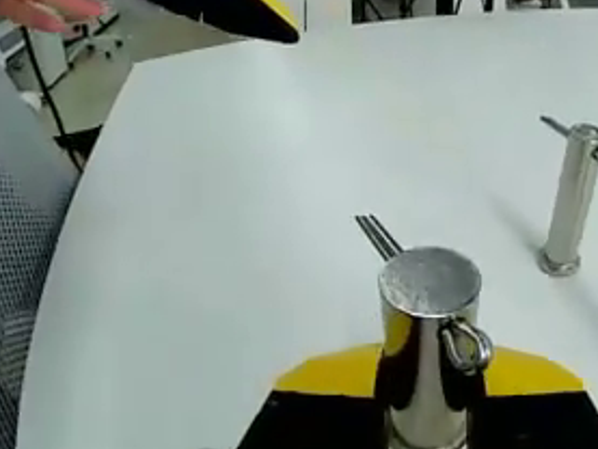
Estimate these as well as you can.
Operator: Please tell me the depth of the spot at pixel column 158, row 83 as seen from the camera.
Robot: 41.1 cm.
Operator: Please tell me the depth of the spot at pixel column 445, row 180 as seen from the camera.
Robot: 23.3 cm.
Operator: Please tell me the depth of the spot at pixel column 305, row 342 as seen from the camera.
Robot: 16.6 cm.
Operator: Please tell me the depth of the spot at pixel column 320, row 171 as seen from the camera.
Robot: 25.7 cm.
Operator: Please tell me the depth of the spot at pixel column 437, row 160 as seen from the camera.
Robot: 24.9 cm.
